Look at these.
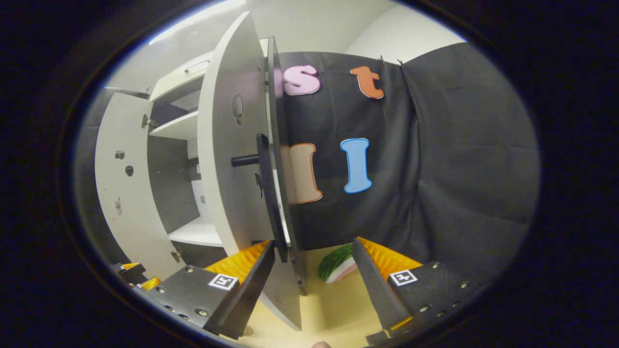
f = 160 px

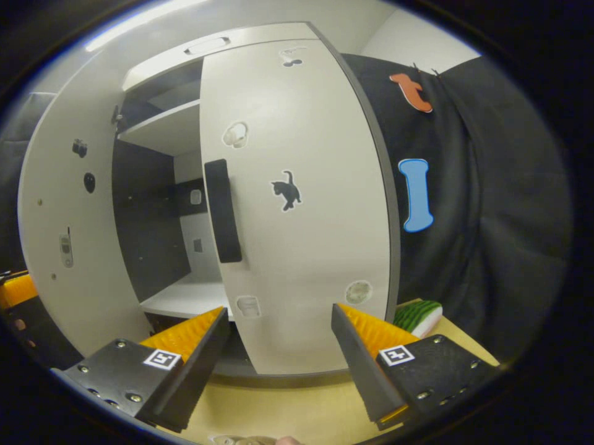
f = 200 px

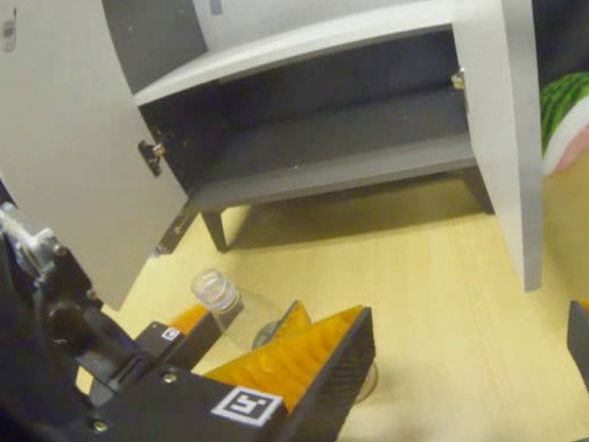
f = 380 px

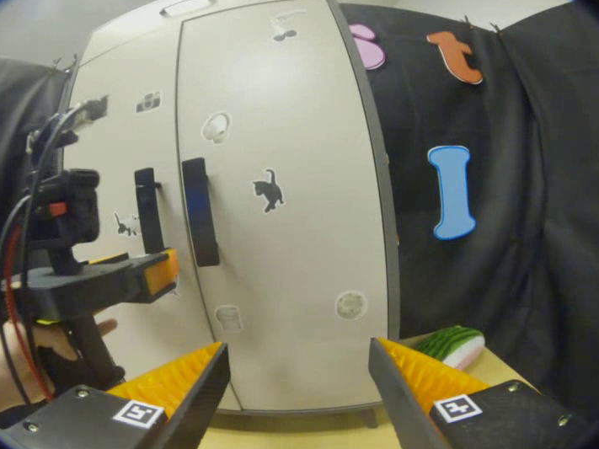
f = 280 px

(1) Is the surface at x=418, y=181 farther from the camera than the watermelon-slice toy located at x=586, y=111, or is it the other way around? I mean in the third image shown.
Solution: The surface at x=418, y=181.
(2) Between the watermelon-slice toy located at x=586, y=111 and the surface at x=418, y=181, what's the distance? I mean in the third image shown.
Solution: 31.4 cm.
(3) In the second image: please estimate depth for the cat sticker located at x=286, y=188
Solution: 25.4 cm.
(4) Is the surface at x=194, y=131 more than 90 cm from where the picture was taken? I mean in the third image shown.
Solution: No.
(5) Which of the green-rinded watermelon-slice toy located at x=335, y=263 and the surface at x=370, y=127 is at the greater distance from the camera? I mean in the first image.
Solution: The surface at x=370, y=127.
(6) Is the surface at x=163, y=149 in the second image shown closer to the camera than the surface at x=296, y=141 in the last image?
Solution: No.
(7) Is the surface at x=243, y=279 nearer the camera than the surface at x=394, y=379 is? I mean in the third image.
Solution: No.
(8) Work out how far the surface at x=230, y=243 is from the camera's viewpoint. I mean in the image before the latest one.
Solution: 69.2 cm.
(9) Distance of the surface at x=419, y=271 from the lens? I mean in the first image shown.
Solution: 6.0 cm.
